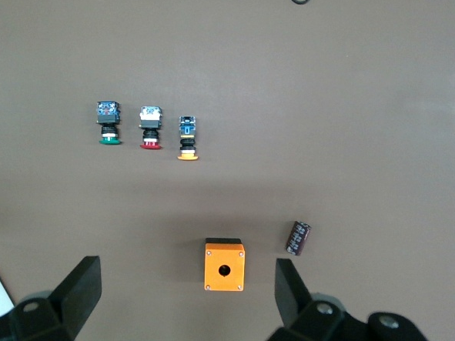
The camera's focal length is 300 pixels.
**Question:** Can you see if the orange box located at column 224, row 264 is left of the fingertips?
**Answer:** nope

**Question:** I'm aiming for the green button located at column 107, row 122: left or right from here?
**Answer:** Confirmed: left.

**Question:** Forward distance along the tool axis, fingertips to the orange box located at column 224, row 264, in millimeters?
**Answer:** Roughly 358 mm.

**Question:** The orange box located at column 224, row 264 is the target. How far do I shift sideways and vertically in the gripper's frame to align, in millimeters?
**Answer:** You'd move 39 mm to the right and 177 mm down.

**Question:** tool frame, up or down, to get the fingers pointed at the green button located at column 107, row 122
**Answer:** Go up.

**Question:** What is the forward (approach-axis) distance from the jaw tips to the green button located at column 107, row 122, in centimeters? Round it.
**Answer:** About 40 cm, forward only.

